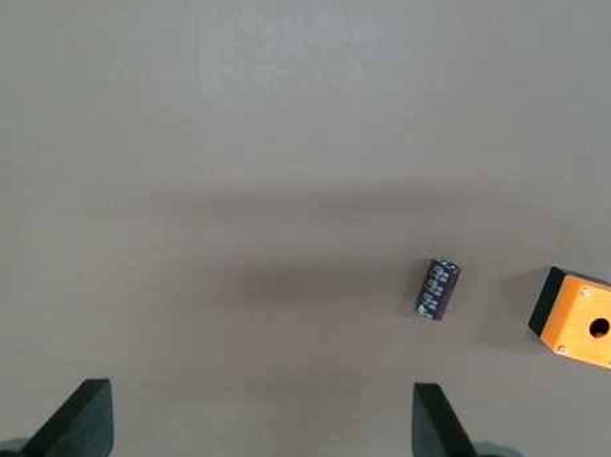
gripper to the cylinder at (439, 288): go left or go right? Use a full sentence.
To grasp the cylinder at (439, 288), the jaws have to slide right.
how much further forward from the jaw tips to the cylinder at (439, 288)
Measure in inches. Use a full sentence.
The forward distance from the fingertips along the gripper's axis to the cylinder at (439, 288) is 14.7 inches.
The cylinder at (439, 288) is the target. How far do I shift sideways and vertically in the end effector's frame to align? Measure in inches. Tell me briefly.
You'd move 6.4 inches to the right and 2.7 inches down.
